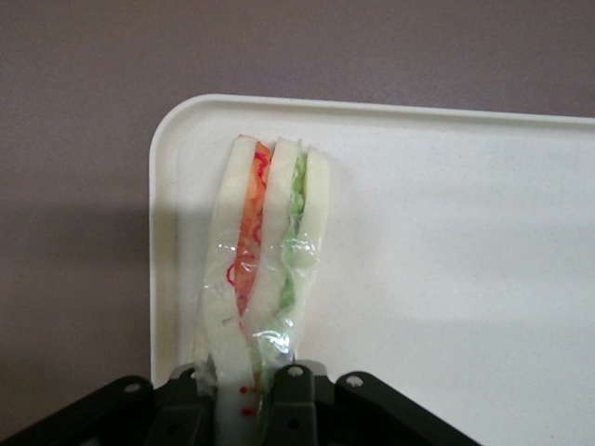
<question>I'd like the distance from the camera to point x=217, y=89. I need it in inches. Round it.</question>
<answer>Looks like 8 in.</answer>
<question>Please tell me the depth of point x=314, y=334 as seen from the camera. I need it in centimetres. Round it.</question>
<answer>That's 21 cm.</answer>
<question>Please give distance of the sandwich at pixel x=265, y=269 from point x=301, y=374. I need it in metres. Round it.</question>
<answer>0.05 m</answer>
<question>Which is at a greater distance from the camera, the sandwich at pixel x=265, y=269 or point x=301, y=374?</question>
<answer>The sandwich at pixel x=265, y=269.</answer>
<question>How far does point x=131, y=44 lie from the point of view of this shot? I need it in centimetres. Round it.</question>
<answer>Somewhere near 19 cm.</answer>
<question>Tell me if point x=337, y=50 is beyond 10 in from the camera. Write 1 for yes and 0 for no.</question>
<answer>0</answer>
